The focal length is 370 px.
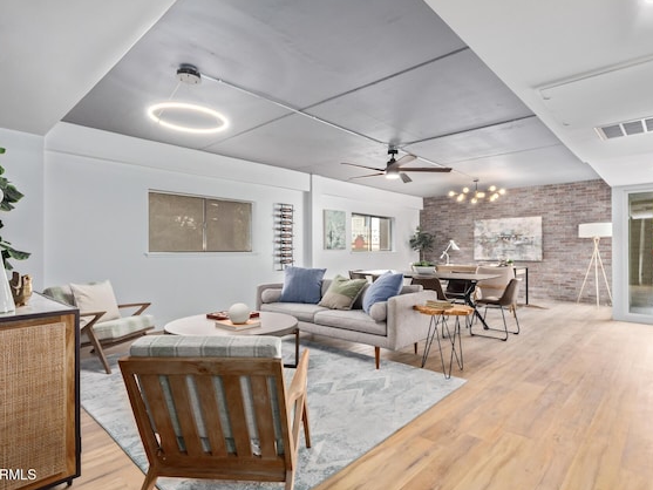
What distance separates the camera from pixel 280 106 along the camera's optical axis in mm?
3761

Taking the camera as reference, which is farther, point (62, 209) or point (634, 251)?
point (634, 251)

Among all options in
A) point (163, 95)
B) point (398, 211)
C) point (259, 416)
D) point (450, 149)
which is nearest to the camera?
point (259, 416)

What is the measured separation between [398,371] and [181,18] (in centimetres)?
325

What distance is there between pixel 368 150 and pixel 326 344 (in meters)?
2.83

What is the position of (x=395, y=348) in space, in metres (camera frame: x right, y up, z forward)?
(0.64, -0.96, 3.43)

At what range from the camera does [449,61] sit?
9.36 feet

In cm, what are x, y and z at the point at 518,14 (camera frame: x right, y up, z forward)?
(91, 109, 175)

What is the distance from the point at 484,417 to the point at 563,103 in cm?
236

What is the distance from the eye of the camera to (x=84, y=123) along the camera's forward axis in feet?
14.3

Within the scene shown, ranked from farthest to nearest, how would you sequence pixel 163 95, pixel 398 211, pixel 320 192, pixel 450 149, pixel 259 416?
pixel 398 211
pixel 320 192
pixel 450 149
pixel 163 95
pixel 259 416

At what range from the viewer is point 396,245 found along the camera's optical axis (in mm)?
9741

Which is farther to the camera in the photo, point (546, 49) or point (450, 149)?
point (450, 149)

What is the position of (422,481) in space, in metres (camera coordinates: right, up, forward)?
(0.49, -1.20, 1.88)

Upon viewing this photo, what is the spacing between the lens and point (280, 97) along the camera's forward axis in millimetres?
3554

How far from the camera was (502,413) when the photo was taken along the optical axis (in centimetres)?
263

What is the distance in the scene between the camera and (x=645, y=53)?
2061 millimetres

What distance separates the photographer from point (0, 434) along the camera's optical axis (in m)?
1.56

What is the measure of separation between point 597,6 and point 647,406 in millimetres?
2768

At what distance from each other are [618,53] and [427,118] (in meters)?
2.11

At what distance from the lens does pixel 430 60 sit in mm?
2833

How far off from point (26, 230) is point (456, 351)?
4784 mm

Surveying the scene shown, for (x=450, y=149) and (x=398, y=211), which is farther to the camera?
(x=398, y=211)
